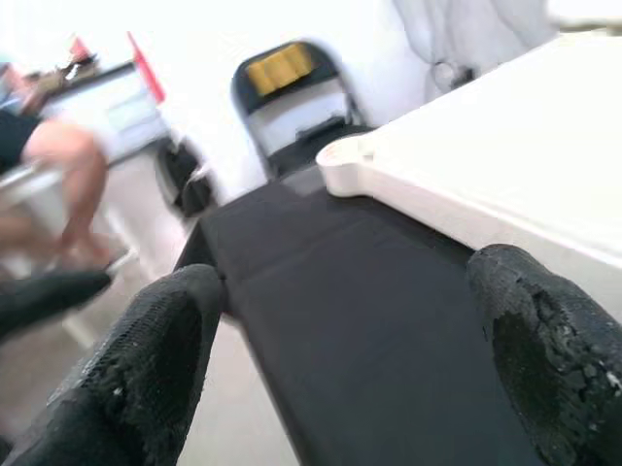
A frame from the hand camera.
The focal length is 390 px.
the surface at <302, 199> camera depth (m) ... 0.460
the surface at <529, 237> depth value (m) ... 0.246
the surface at <431, 110> distance from lens (m) ... 0.450
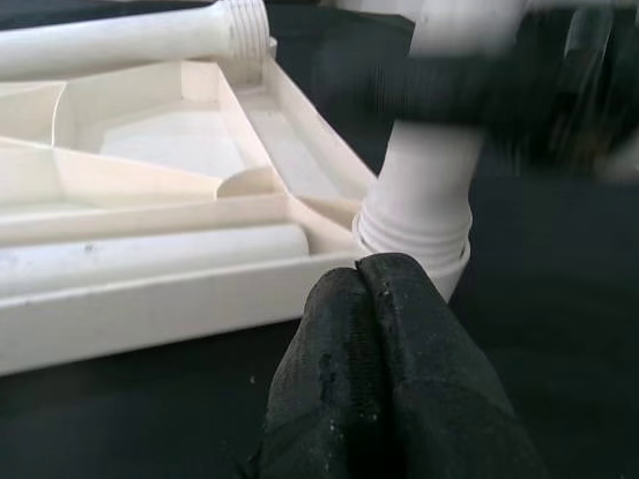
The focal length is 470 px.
the surface at <72, 89> camera depth (m) ... 0.310
the surface at <97, 375> depth value (m) ... 0.187
the surface at <346, 271> distance from lens (m) ... 0.087
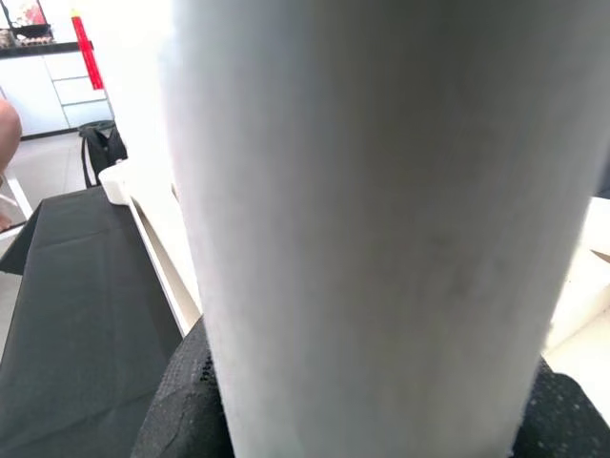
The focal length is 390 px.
the surface at <343, 164> camera depth (m) ... 0.039
the surface at <551, 376> depth value (m) ... 0.066
the surface at <199, 409> distance from lens (m) ... 0.062
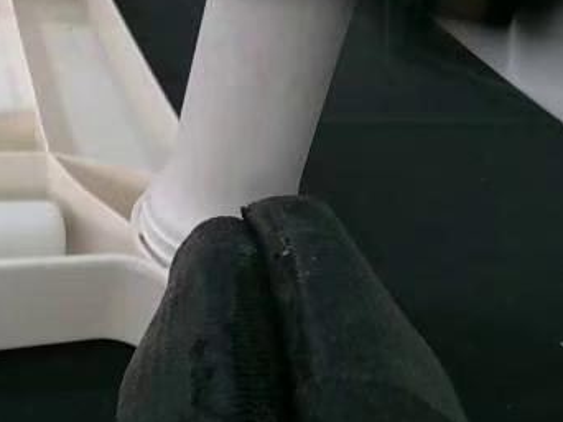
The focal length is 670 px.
the surface at <35, 147> camera depth (m) ... 0.209
the surface at <517, 116> depth value (m) ... 0.435
the surface at <99, 33> distance from lens (m) ... 0.317
